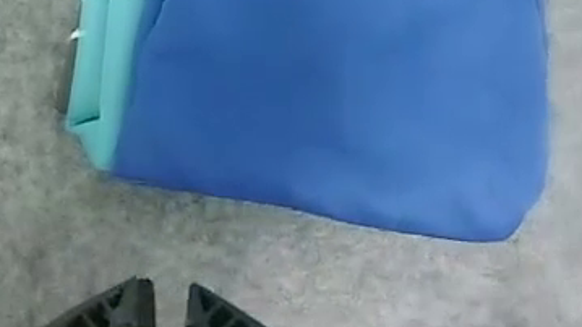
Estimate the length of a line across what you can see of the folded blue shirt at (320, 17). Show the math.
Actual span ≈ 16.6 cm
Endpoints: (80, 17), (545, 17)
Apparent span = 545 − 80 = 465 px
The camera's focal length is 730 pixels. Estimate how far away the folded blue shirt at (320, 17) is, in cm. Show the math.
Depth = focal length × actual span ÷ apparent span = 730 × 16.6 ÷ 465 = 26.1 cm
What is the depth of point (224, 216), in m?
0.290
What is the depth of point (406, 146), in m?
0.252
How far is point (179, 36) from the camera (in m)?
0.245
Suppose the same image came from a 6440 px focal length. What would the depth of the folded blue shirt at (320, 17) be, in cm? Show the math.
Depth = focal length × actual span ÷ apparent span = 6440 × 16.6 ÷ 465 = 229.9 cm
